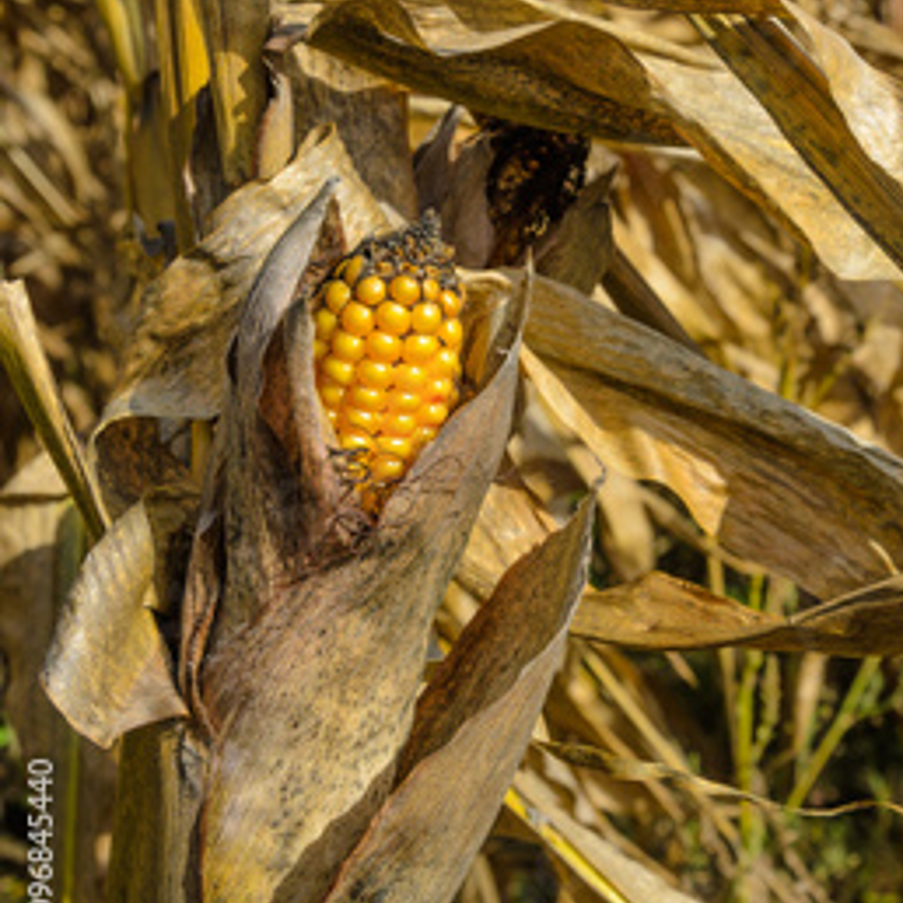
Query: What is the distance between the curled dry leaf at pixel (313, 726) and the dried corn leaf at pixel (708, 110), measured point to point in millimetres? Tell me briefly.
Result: About 211 mm.
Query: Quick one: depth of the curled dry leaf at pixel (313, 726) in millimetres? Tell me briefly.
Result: Depth: 512 mm.
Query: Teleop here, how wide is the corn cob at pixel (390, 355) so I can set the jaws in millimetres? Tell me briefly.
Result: Best guess: 37 mm.
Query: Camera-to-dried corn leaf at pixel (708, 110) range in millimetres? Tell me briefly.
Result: Close to 600 mm.
